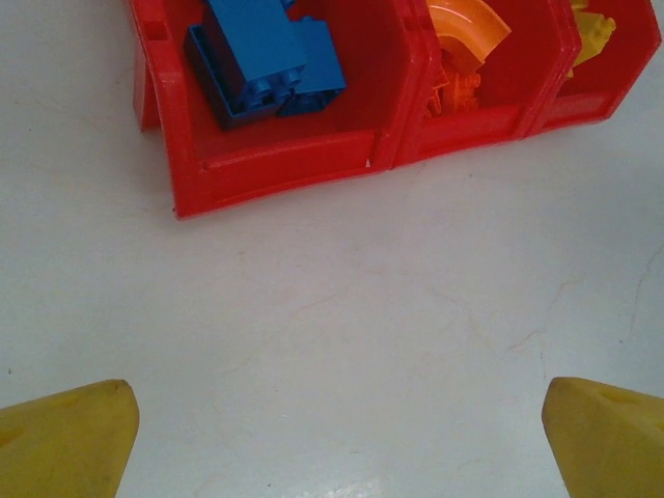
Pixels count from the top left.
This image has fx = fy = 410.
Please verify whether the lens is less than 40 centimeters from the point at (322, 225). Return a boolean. True
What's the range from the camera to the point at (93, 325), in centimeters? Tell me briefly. The depth of the point at (93, 325) is 18.3 centimeters.
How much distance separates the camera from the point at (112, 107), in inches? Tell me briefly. The point at (112, 107) sits 7.8 inches from the camera.
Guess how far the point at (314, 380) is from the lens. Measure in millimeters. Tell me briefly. The camera is separated from the point at (314, 380) by 227 millimeters.
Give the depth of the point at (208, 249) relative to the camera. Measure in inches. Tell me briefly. Along the camera's viewing axis, the point at (208, 249) is 8.3 inches out.
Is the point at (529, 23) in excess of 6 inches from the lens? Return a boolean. True
